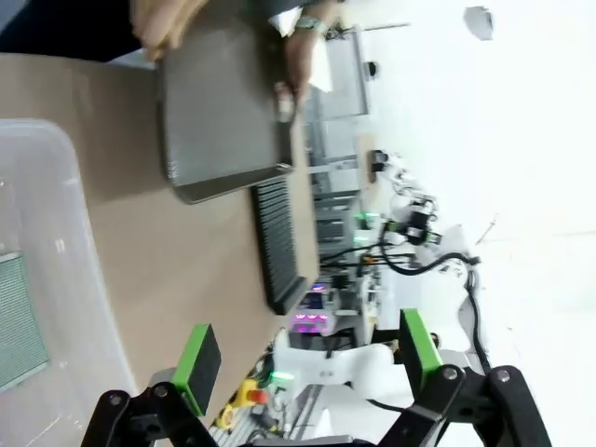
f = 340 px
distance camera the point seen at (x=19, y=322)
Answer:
I'd estimate 23 centimetres.
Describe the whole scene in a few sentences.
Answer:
A person's hands hold a grey tray over a brown work surface, with a translucent plastic container at the left and a dark ridged object near the surface's edge. Two black gripper fingers with green strips reach in from the bottom. Behind them is a cluttered, bright room with white walls, cables, robotic-looking equipment and some glowing green and pink lights.
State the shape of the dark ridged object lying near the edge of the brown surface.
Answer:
It is a long, narrow rectangle.
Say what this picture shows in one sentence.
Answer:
Seen from a gripper's camera, a person handles a grey tray above a brown work surface in a bright room full of equipment.
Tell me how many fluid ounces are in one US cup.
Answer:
8 fluid ounces
